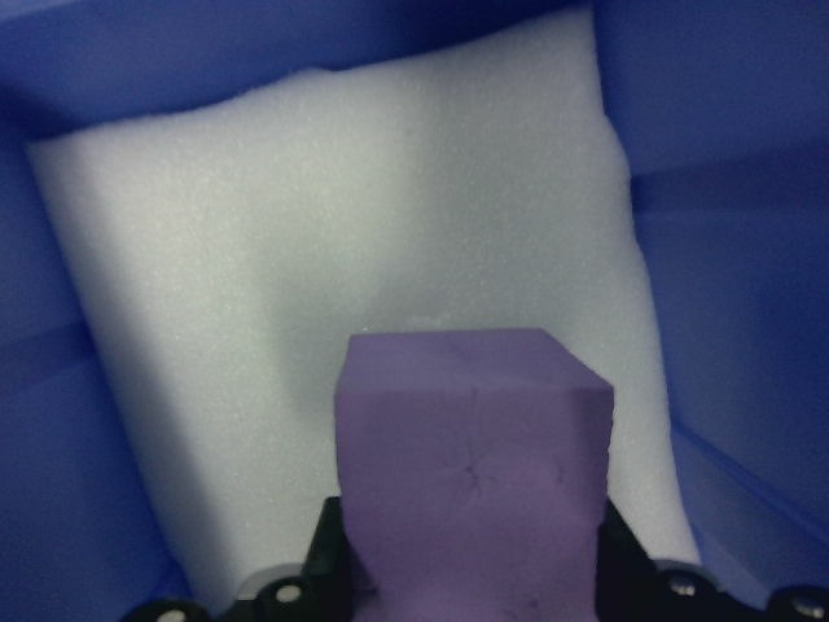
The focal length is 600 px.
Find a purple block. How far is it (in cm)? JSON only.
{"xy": [473, 467], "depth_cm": 12.7}
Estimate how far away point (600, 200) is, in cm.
19.9
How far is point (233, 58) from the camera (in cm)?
17.1
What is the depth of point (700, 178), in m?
0.155
